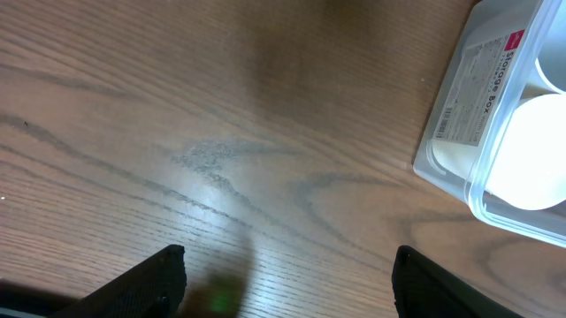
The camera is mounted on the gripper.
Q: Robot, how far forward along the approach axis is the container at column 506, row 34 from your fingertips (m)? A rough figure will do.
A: The forward distance from the fingertips along the approach axis to the container at column 506, row 34 is 0.14 m.
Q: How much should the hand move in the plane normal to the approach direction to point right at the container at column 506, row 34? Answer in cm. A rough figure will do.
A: In the end effector's frame, pointing the fingers straight at the container at column 506, row 34 calls for a shift of 15 cm to the right and 6 cm up.
